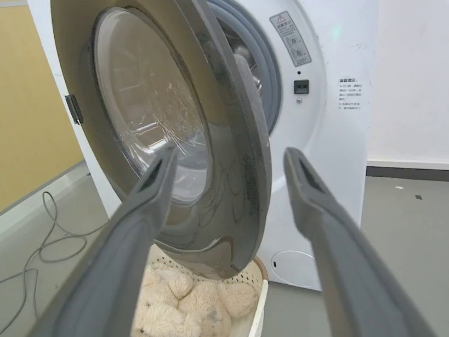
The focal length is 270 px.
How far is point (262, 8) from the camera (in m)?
0.39
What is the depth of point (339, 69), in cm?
37.6
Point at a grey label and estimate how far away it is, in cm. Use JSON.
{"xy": [281, 20], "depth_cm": 39.1}
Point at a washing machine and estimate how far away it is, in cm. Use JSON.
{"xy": [208, 40], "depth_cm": 19.4}
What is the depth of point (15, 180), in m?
1.02
